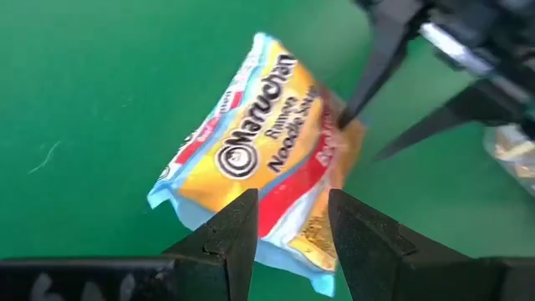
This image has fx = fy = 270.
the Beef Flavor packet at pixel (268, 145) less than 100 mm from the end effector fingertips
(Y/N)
Y
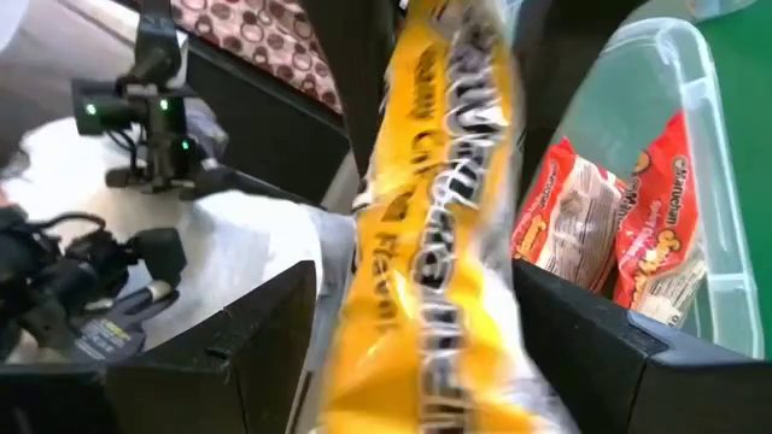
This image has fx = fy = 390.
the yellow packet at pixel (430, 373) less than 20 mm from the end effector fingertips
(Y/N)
N
